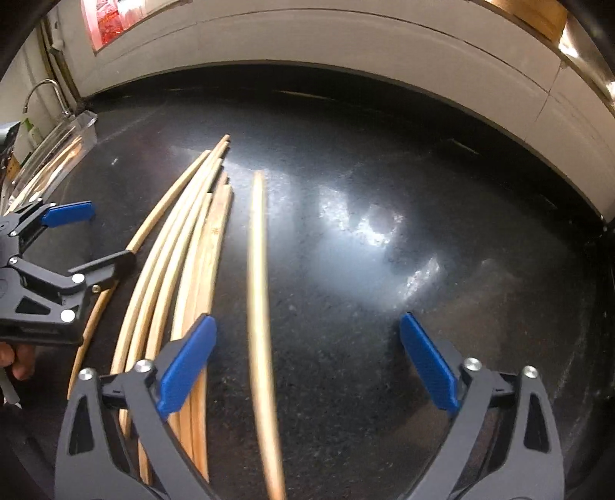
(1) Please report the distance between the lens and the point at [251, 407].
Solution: 0.096 meters from the camera.
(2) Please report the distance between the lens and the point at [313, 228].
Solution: 0.146 meters from the camera.
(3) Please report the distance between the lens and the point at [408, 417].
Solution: 0.092 meters from the camera.
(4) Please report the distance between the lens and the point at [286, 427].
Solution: 0.091 meters from the camera.
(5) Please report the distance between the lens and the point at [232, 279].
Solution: 0.129 meters from the camera.
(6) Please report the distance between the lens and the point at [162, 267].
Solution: 0.125 meters from the camera.
